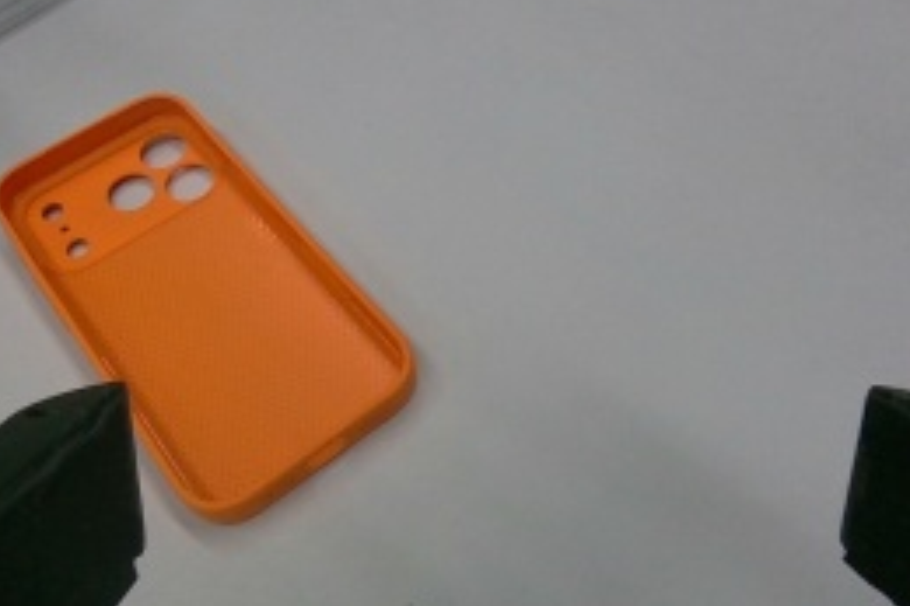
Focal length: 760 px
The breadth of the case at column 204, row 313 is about 75 mm.
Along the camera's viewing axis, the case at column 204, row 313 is 236 mm out.
